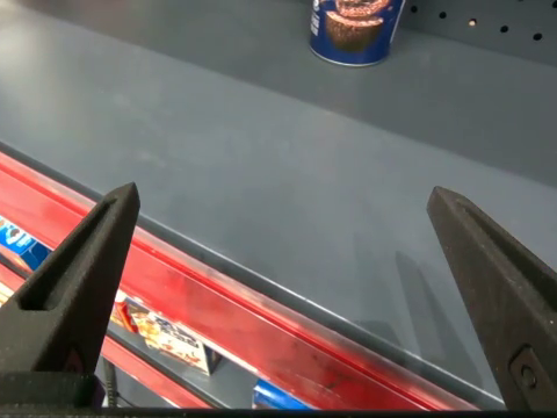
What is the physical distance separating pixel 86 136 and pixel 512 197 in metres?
0.272

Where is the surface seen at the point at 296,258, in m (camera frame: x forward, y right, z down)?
(0.195, 0.009, 0.025)

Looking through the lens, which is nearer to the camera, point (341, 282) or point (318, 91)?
point (341, 282)

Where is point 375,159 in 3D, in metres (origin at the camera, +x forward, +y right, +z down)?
(0.248, 0.062, -0.032)

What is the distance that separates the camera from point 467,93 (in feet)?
0.989

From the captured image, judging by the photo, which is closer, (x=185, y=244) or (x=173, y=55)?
(x=185, y=244)

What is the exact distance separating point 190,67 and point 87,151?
0.118m

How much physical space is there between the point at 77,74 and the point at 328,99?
202mm

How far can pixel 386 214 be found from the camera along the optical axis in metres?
0.218

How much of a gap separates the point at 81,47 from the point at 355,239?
294mm

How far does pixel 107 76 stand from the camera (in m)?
0.297

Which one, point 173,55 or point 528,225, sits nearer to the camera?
point 528,225

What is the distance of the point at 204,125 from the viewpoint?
0.262 metres

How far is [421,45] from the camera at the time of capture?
0.346m

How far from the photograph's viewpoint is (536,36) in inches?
13.26

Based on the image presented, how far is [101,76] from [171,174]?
134 millimetres

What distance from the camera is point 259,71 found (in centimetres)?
31.0

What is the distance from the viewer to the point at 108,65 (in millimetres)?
308

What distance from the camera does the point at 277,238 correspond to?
20.2cm

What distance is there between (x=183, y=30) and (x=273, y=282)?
0.909ft

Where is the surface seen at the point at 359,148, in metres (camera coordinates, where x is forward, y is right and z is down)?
(0.254, 0.053, -0.040)
